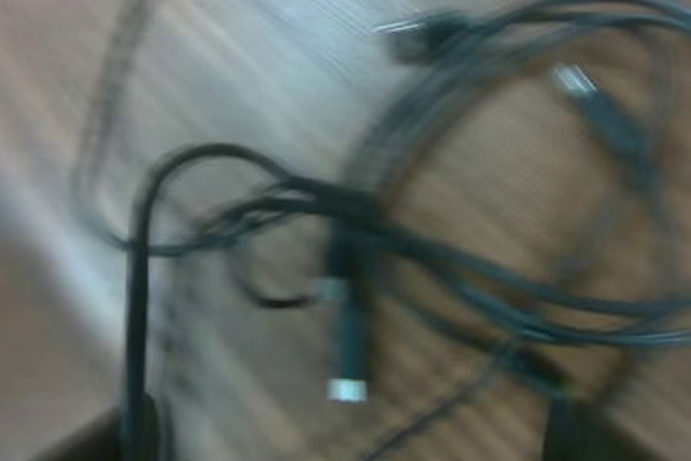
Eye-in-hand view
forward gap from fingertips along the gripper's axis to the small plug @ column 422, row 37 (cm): 14.2
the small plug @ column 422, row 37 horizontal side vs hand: right
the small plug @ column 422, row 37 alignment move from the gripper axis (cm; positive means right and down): (2.3, -5.2)
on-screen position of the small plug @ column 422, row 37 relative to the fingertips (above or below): above
